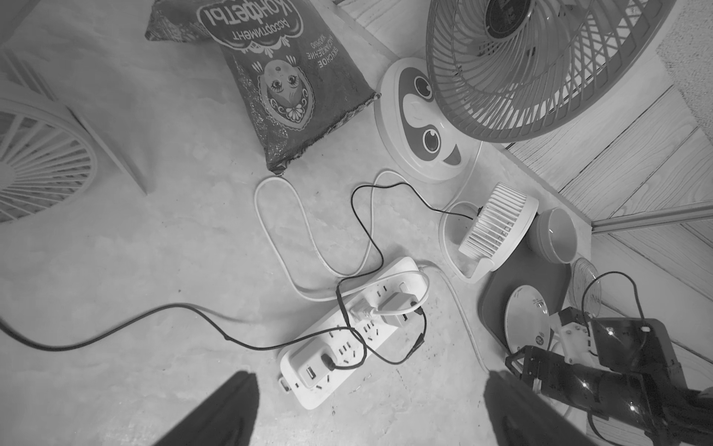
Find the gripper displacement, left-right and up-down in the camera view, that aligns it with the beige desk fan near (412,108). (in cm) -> Right 9.2 centimetres, up 6.6 centimetres.
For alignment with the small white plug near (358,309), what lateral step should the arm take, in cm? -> Left 0.1 centimetres.
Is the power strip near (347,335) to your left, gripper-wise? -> Yes.
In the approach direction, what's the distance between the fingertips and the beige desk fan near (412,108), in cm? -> 41.1 centimetres.
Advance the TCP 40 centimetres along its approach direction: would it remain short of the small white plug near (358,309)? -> No.
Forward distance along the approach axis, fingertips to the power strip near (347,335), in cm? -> 16.9 centimetres.
